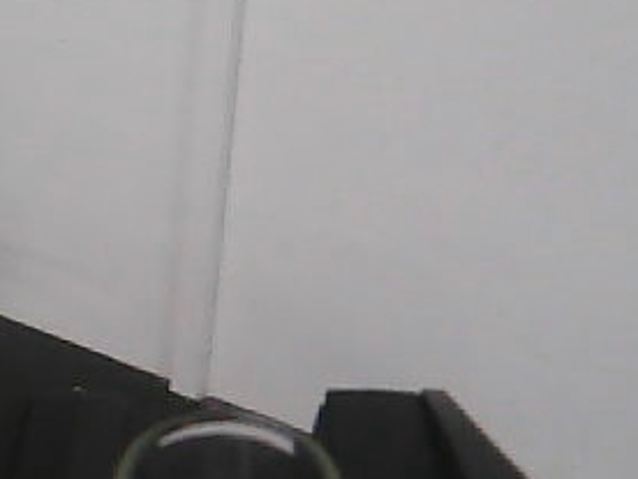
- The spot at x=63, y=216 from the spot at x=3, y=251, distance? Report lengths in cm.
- Around 7.9 centimetres, point to point.
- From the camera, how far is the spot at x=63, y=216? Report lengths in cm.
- Estimated at 91.9 centimetres.
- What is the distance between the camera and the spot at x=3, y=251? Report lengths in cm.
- Roughly 96.0 centimetres from the viewpoint.
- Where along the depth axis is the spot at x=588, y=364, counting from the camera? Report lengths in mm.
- Roughly 761 millimetres.
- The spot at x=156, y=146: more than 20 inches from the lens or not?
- yep
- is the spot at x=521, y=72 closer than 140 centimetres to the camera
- yep
